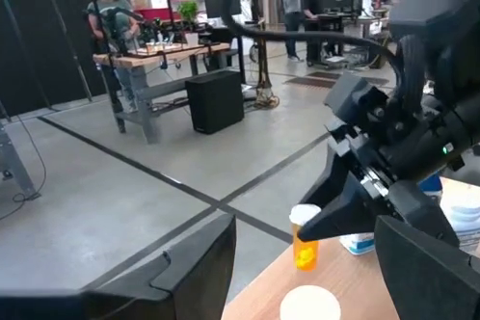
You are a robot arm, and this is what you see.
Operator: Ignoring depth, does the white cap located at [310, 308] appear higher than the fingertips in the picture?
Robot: No
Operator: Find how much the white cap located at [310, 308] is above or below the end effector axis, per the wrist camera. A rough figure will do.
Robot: 12 centimeters down
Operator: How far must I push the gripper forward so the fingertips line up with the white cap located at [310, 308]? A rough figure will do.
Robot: Around 9 centimeters
